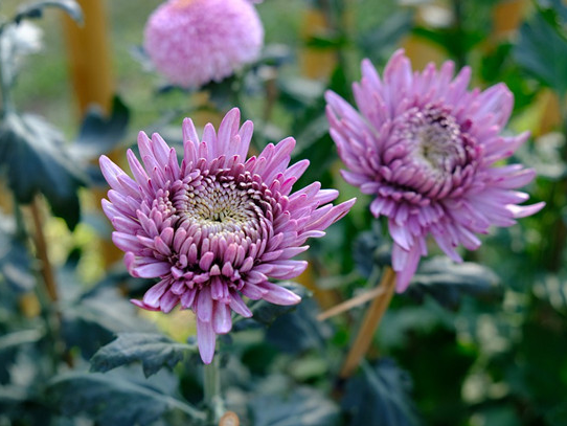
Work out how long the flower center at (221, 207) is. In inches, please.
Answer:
1.3 inches
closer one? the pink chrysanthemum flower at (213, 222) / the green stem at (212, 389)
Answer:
the pink chrysanthemum flower
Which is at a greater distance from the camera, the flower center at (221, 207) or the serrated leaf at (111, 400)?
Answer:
the serrated leaf
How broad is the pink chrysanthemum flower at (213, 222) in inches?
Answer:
3.5 inches
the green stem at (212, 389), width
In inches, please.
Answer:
0.3 inches
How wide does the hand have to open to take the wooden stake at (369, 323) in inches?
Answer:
0.3 inches
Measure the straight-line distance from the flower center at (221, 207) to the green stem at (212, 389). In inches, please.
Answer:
3.9 inches
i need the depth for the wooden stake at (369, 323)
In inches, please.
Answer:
17.9 inches
